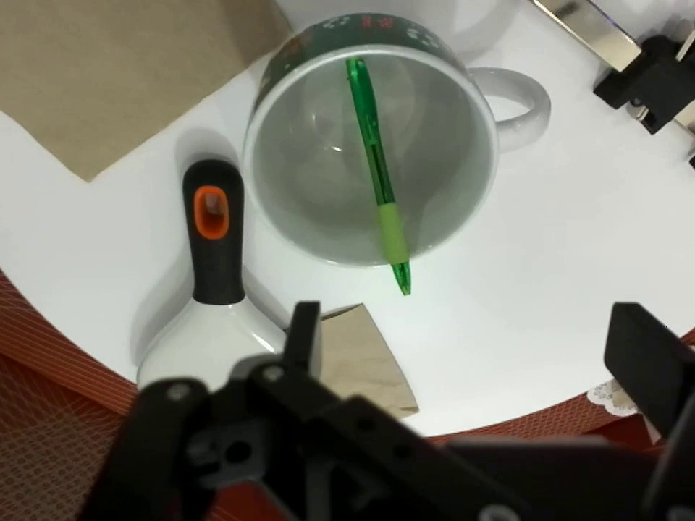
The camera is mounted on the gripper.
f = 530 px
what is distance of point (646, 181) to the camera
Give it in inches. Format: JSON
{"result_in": 14.7}
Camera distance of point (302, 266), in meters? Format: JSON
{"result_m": 0.411}
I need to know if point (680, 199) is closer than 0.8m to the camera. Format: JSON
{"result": true}
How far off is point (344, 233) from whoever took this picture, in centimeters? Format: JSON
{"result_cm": 30.5}
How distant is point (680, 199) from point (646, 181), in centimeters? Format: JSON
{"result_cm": 3.6}
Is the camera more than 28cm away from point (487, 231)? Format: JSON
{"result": true}
